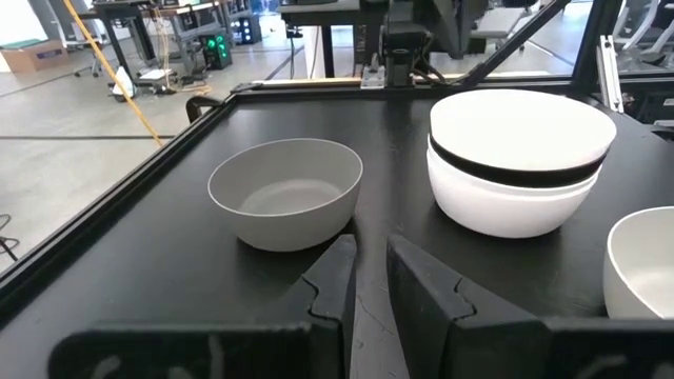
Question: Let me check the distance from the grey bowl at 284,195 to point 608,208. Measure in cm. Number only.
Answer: 37.3

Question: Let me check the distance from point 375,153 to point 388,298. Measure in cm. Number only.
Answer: 27.6

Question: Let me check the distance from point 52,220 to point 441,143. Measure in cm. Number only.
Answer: 259.6

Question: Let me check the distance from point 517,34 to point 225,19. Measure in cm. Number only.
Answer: 551.8

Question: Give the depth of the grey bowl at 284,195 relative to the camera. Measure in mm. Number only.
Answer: 431

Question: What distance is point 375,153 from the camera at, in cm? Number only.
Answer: 52.6

